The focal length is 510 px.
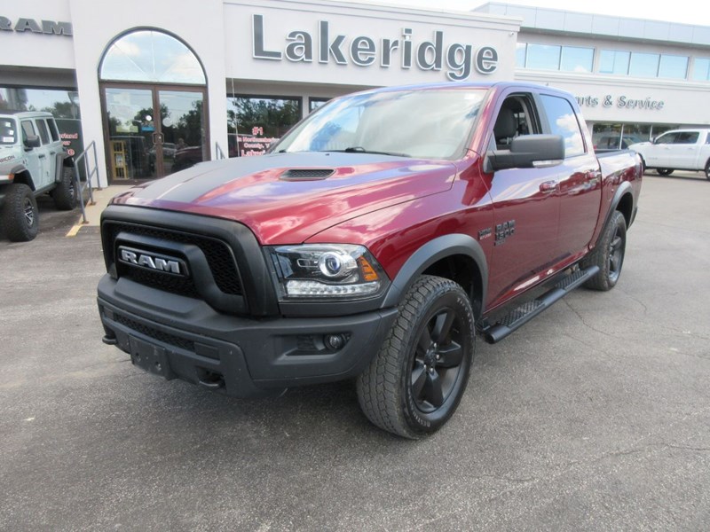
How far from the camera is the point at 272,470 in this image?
2457 mm

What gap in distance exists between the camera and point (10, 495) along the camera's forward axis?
7.47 feet

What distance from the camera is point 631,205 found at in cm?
556

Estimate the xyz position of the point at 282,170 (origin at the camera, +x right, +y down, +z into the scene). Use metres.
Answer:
(-0.38, -0.50, 2.65)

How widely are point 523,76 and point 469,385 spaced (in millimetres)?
20784

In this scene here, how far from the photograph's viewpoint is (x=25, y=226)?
773 centimetres

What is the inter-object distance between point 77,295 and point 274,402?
328 cm

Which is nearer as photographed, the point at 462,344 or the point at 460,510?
the point at 460,510

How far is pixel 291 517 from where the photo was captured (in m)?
2.16

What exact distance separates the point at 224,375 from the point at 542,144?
211cm

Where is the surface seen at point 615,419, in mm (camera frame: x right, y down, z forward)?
(1487, 879, 2914)

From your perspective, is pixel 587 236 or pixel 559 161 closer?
pixel 559 161

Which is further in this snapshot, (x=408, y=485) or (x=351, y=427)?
(x=351, y=427)

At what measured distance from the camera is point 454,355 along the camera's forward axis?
278 centimetres

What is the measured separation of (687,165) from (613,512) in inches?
852

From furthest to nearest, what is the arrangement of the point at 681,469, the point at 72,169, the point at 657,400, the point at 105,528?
the point at 72,169, the point at 657,400, the point at 681,469, the point at 105,528

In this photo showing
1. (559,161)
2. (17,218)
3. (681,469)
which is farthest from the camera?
(17,218)

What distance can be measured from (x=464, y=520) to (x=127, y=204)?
215 cm

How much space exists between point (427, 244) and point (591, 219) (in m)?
2.67

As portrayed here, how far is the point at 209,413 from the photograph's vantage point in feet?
9.75

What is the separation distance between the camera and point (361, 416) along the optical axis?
9.64ft

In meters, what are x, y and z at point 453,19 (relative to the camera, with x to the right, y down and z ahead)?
(2.81, -7.01, 14.52)

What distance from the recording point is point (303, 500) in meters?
2.26
